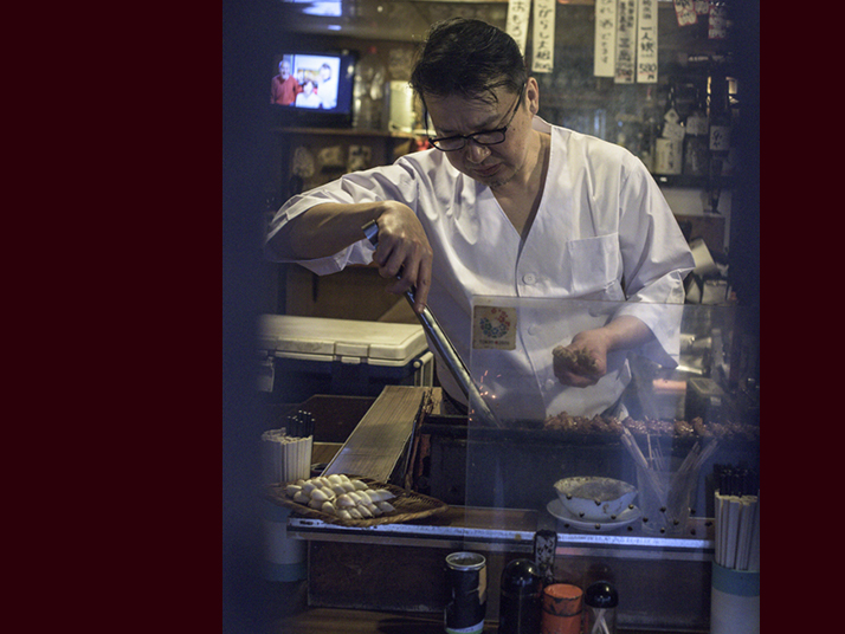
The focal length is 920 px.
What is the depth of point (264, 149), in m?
1.34
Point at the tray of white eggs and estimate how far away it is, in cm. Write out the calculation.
Pixel: (353, 499)
Edge pixels: (268, 495), (447, 506)
Size in pixels = √((447 - 268)² + (506 - 495)²) = 179 px
True size ≈ 24.1 cm
Distance from the camera = focal length × true size / size in pixels = 920 × 24.1 / 179 = 123.9 cm
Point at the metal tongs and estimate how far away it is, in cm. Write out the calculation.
Pixel: (443, 347)
Edge pixels: (367, 224), (497, 427)
Size in pixels = √((497 - 367)² + (427 - 224)²) = 241 px
True size ≈ 34.5 cm
Distance from the camera = focal length × true size / size in pixels = 920 × 34.5 / 241 = 131.7 cm
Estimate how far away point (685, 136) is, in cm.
133.0
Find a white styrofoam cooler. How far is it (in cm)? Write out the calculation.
Pixel: (344, 353)
Edge pixels: (258, 342), (432, 363)
Size in pixels = √((432 - 258)² + (363 - 342)²) = 175 px
True size ≈ 28.4 cm
Distance from the camera = focal length × true size / size in pixels = 920 × 28.4 / 175 = 149.3 cm
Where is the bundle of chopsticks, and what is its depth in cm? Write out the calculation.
Pixel: (736, 518)
Edge pixels: (734, 467), (739, 569)
Size in pixels = √((739 - 734)² + (569 - 467)²) = 102 px
True size ≈ 13.1 cm
Distance from the camera = focal length × true size / size in pixels = 920 × 13.1 / 102 = 118.2 cm
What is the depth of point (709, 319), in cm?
124.0
